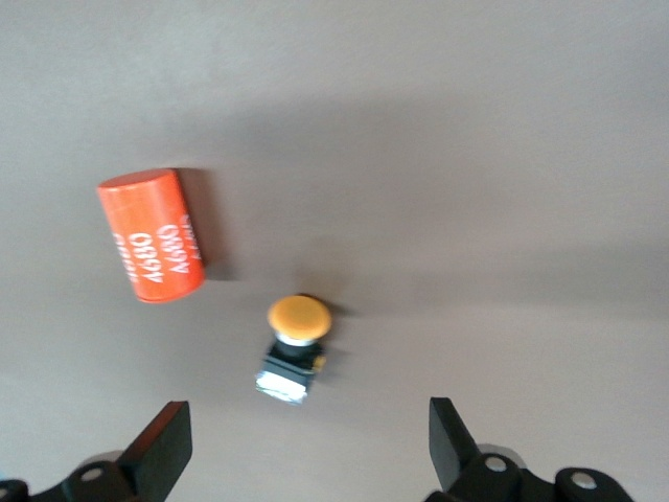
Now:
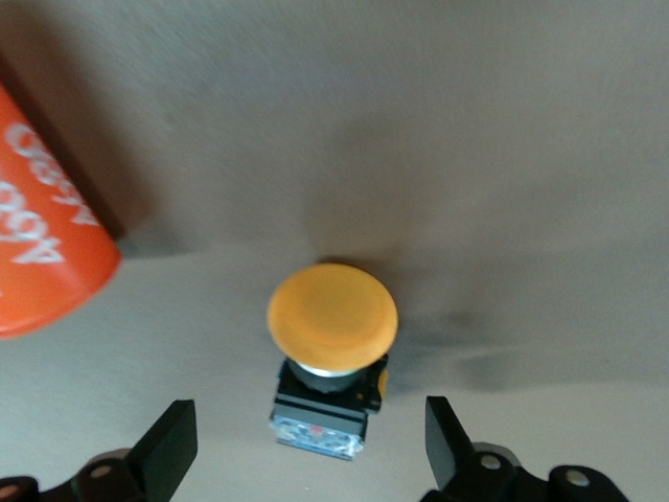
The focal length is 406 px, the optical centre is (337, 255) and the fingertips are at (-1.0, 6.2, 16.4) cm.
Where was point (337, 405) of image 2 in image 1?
[294, 365]
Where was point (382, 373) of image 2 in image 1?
[319, 356]
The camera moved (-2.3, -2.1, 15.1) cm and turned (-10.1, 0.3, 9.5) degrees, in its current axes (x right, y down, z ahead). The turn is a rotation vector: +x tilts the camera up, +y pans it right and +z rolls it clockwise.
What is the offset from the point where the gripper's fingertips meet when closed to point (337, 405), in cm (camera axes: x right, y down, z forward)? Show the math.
Match in image 1: (294, 365)
Lens distortion: small
Corrected for the turn = (294, 365) rotated by (10.1, -0.3, -9.5) degrees = (306, 297)
Parallax in y = 297 - 405 = -108 px
Pixels from centre = 297 - 255 = 42 px
Depth = (focal length · move down - pixels from centre · move ahead) / parallax = (406 · (-2.1) - 42 · 15.1) / (-108) = (-852.6 - 634.2) / (-108) = -1486.8 / (-108) = 13.8 cm
Right of the camera = (x - centre x) · depth / focal length = (337 - 337) · 13.8 / 406 = 0.0 cm
Down from the camera = (y - centre y) · depth / focal length = (405 - 255) · 13.8 / 406 = 5.1 cm
Offset = (right, down, depth) - fingertips = (0.0, 5.1, 13.8) - (-1.0, 6.2, 16.4) = (1.0, -1.1, -2.6) cm
Would the fingertips close on that exact spot? maybe
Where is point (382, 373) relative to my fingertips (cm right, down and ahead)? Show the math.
Match in image 1: (319, 356)
Lens distortion: small
Corrected for the turn = (319, 356) rotated by (10.1, -0.3, -9.5) degrees = (328, 284)
Parallax in y = 284 - 373 = -89 px
Pixels from centre = 284 - 255 = 29 px
Depth = (focal length · move down - pixels from centre · move ahead) / parallax = (406 · (-2.1) - 29 · 15.1) / (-89) = (-852.6 - 437.9) / (-89) = -1290.5 / (-89) = 14.5 cm
Right of the camera = (x - centre x) · depth / focal length = (382 - 337) · 14.5 / 406 = 1.6 cm
Down from the camera = (y - centre y) · depth / focal length = (373 - 255) · 14.5 / 406 = 4.2 cm
Offset = (right, down, depth) - fingertips = (1.6, 4.2, 14.5) - (-1.0, 6.2, 16.4) = (2.6, -2.0, -1.9) cm
Would the fingertips close on that exact spot? no
